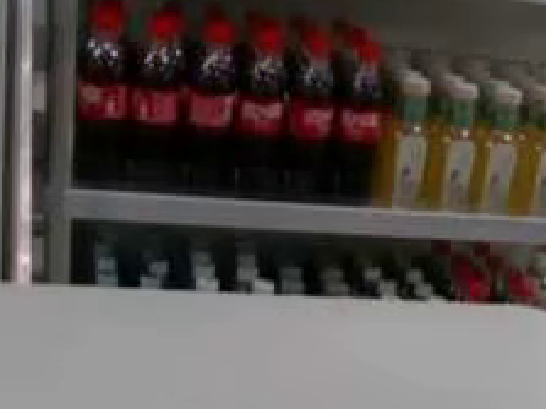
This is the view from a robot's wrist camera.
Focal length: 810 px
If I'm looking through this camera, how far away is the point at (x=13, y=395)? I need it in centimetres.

46 cm

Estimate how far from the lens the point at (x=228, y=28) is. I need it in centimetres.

113 cm

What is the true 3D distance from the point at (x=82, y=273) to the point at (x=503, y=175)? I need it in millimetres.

673 mm

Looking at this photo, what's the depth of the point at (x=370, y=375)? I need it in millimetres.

517 mm

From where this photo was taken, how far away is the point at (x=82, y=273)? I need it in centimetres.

132 cm

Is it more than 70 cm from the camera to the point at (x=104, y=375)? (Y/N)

N

